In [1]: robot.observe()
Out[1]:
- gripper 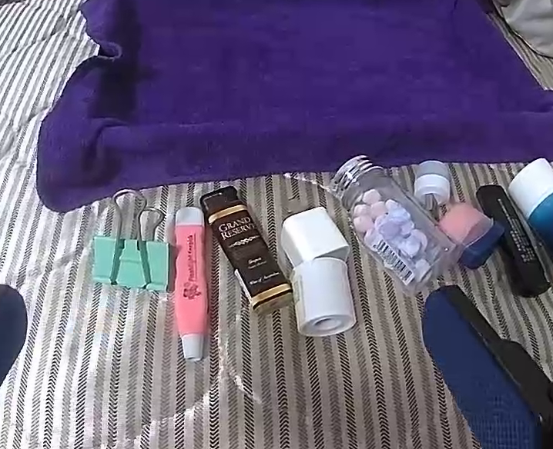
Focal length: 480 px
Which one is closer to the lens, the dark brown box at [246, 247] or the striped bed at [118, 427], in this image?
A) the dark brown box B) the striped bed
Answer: B) the striped bed
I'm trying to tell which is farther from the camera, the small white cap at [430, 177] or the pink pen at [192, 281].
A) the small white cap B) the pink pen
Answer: A) the small white cap
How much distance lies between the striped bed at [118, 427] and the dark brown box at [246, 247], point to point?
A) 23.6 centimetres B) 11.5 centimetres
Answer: B) 11.5 centimetres
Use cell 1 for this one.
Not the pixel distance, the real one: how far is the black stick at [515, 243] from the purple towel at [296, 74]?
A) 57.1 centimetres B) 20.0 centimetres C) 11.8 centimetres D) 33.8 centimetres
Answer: B) 20.0 centimetres
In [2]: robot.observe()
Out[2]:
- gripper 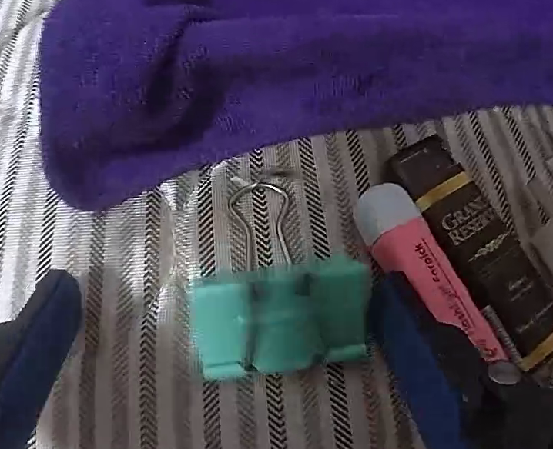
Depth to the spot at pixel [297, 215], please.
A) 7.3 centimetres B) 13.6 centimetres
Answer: B) 13.6 centimetres
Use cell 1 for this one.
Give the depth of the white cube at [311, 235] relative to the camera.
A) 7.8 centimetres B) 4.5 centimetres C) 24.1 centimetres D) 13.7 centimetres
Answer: C) 24.1 centimetres
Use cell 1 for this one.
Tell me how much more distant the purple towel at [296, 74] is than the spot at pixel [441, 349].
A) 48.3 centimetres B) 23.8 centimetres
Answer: B) 23.8 centimetres
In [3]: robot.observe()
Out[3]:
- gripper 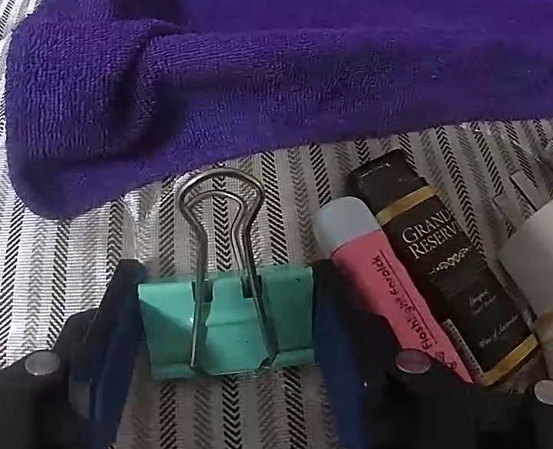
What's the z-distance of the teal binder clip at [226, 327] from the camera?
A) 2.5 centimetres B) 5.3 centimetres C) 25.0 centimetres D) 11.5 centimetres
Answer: D) 11.5 centimetres
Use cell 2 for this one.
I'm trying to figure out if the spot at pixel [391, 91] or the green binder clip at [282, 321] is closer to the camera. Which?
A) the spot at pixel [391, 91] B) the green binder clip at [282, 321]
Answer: B) the green binder clip at [282, 321]
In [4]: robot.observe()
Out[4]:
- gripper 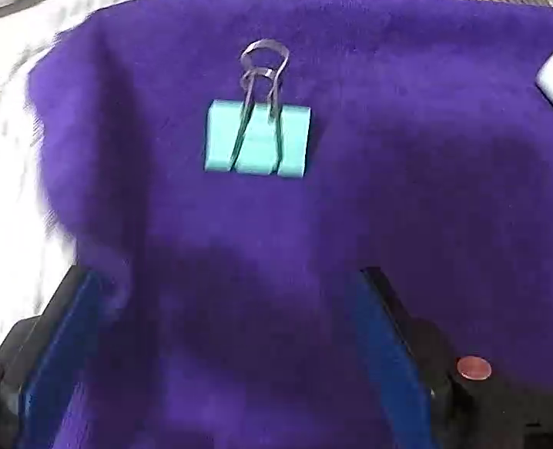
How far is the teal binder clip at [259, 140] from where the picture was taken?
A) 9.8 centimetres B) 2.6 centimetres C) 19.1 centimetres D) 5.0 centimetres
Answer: C) 19.1 centimetres
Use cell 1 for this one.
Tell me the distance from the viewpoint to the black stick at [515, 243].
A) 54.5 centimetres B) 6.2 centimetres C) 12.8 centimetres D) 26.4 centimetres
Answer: D) 26.4 centimetres
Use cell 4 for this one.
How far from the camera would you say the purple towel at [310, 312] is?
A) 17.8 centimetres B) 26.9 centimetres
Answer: A) 17.8 centimetres
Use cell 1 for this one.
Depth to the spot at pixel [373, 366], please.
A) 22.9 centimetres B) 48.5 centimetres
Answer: A) 22.9 centimetres
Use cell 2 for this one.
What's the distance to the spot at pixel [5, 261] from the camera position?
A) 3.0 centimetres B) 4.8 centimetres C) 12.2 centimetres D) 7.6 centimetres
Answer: C) 12.2 centimetres
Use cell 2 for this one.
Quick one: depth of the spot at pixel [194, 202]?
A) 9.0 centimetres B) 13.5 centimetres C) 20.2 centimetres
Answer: B) 13.5 centimetres
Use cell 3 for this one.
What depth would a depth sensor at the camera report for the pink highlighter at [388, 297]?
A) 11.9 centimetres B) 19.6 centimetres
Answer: A) 11.9 centimetres
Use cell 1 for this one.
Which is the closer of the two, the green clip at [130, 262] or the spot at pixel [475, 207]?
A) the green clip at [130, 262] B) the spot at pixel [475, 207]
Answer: A) the green clip at [130, 262]
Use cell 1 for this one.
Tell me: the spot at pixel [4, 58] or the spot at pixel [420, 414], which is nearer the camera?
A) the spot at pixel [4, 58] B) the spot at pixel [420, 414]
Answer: B) the spot at pixel [420, 414]
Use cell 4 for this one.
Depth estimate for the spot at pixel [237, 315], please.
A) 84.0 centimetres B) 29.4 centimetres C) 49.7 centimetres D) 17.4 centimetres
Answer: D) 17.4 centimetres
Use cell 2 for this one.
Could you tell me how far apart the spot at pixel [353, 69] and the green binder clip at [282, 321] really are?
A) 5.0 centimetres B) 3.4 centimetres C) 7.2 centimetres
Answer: C) 7.2 centimetres
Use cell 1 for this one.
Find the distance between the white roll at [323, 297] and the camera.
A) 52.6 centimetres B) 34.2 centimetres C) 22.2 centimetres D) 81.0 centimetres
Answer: C) 22.2 centimetres
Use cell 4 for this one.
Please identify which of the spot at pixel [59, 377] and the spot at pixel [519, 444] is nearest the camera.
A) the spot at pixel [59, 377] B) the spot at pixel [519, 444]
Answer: B) the spot at pixel [519, 444]
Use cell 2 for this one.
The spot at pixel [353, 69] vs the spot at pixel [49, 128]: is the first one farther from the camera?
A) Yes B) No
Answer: A) Yes
